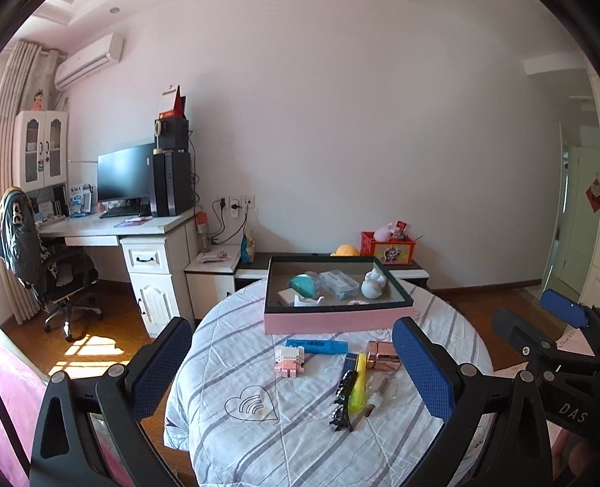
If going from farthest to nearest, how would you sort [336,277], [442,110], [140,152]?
[442,110], [140,152], [336,277]

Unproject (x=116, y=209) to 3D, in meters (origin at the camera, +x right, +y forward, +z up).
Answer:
(-1.358, 1.408, 0.266)

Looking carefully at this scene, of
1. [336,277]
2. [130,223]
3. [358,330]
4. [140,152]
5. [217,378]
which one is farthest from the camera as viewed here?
[140,152]

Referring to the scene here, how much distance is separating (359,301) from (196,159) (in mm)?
1454

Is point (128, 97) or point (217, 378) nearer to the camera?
point (217, 378)

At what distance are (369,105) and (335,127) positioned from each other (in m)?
0.302

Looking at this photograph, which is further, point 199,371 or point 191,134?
point 191,134

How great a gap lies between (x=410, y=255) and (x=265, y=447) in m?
1.520

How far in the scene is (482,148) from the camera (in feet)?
4.941

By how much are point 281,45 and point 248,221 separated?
1.299 m

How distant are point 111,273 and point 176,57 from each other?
1925 millimetres

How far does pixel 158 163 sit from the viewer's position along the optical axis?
1.123 metres

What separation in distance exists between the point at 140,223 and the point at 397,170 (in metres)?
1.665

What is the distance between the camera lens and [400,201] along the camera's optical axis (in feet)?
5.310

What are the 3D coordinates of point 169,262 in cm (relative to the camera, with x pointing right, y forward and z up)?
(-66.7, 111.0, -9.5)

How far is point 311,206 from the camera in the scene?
1602mm

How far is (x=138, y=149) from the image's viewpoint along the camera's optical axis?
1.259m

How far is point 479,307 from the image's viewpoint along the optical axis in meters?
1.657

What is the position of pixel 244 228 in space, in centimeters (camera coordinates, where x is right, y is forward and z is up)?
(-35.1, 151.7, 9.5)

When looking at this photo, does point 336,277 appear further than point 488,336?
No

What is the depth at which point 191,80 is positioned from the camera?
128.7 centimetres

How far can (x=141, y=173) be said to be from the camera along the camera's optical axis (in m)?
1.305

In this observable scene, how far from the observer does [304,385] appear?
0.987ft
